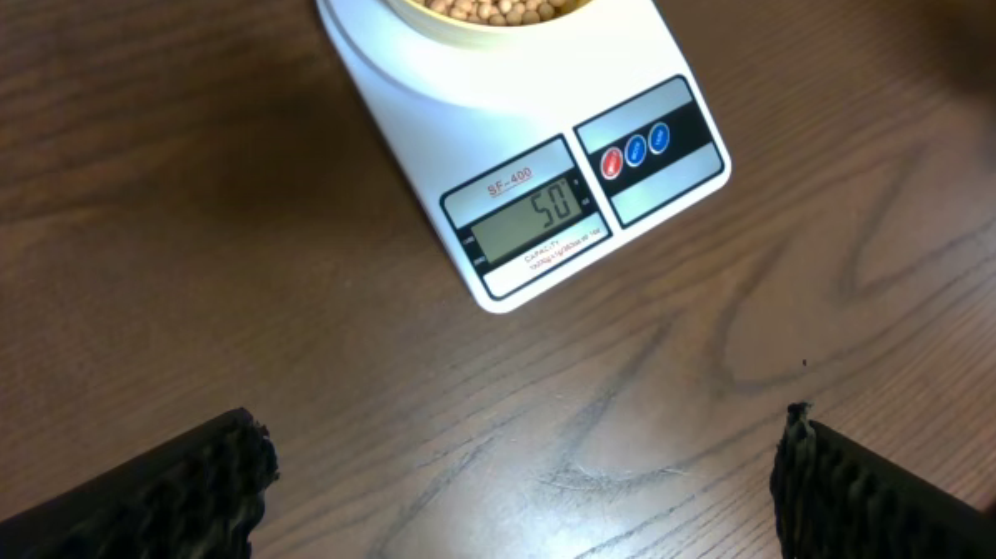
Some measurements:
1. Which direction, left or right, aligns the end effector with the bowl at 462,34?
Left
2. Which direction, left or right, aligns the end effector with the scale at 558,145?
Right
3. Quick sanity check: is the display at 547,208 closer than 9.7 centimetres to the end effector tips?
No
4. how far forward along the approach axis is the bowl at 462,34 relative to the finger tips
5.8 inches
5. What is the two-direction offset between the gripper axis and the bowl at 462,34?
Left 1.0 inches, up 2.3 inches
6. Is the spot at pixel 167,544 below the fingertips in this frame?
Yes
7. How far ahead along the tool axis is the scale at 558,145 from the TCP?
7.2 inches
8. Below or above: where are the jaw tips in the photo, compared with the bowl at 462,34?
Below
